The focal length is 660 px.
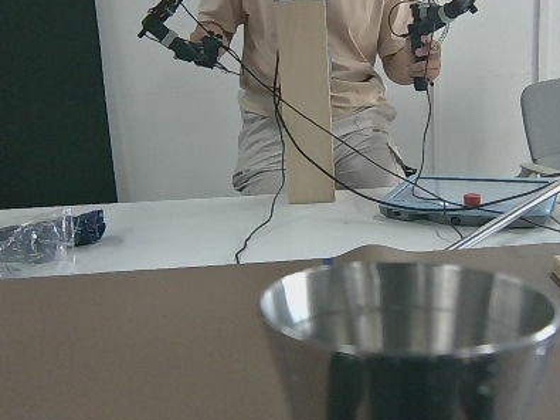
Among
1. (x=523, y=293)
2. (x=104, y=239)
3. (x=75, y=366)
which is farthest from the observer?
(x=104, y=239)

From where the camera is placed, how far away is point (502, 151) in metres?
2.639

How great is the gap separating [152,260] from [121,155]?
1612mm

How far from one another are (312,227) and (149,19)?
1.966 ft

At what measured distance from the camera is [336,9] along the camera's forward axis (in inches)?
64.41

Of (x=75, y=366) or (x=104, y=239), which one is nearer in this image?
(x=75, y=366)

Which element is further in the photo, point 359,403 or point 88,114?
point 88,114

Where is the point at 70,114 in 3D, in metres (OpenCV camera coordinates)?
(-0.765, -0.353, 2.481)

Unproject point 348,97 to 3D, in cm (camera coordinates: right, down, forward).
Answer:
(17.2, -28.6, 165.2)

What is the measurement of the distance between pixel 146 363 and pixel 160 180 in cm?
214.9

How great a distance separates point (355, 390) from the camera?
8.27 inches

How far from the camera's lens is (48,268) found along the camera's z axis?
3.206 feet

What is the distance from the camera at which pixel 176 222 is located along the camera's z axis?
1.257 m

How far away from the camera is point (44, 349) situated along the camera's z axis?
0.557 meters

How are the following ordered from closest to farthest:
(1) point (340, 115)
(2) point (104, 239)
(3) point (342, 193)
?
(2) point (104, 239)
(3) point (342, 193)
(1) point (340, 115)

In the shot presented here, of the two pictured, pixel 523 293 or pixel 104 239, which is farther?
pixel 104 239

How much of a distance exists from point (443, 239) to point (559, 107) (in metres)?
1.310

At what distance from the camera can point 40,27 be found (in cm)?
240.1

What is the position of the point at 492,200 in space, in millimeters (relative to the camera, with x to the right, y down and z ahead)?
(364, -15, 1105)

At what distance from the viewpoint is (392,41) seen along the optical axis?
170.8cm

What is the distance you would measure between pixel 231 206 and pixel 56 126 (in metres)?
1.388

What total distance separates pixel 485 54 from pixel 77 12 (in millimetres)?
1545

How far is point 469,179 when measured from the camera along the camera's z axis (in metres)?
1.277
